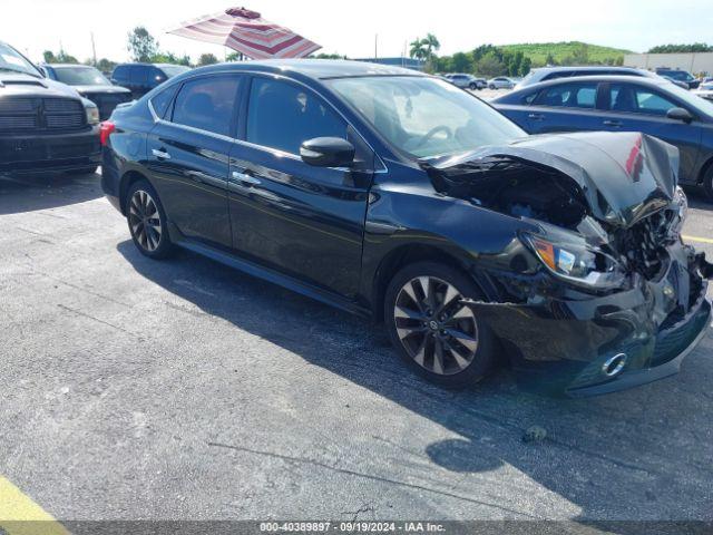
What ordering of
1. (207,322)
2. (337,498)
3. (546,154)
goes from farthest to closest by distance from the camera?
(207,322), (546,154), (337,498)

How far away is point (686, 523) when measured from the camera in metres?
2.45

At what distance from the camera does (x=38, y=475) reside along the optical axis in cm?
274

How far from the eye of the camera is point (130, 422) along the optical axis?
3.12 meters

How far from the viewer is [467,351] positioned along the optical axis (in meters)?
3.25

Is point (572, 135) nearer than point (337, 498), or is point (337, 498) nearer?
point (337, 498)

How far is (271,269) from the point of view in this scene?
432cm

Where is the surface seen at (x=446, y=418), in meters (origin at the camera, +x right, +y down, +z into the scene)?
(0.46, 0.77, 3.16)

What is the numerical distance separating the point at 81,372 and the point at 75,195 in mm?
5319

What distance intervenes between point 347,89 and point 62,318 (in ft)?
8.30

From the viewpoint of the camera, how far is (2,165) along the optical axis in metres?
7.70

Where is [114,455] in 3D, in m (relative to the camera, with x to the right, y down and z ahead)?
(-1.13, 0.87, 2.87)

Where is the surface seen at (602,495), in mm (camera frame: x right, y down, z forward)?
(1036, 961, 2607)

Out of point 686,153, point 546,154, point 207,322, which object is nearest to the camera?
point 546,154

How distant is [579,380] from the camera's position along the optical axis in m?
2.94

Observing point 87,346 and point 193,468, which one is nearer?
point 193,468

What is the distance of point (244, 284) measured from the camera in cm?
502

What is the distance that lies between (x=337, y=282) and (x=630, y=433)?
71.7 inches

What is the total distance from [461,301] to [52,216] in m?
5.69

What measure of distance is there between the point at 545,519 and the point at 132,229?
440 cm

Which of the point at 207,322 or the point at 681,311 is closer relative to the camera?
the point at 681,311

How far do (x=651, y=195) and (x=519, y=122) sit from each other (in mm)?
5820

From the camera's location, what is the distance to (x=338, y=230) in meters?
3.71
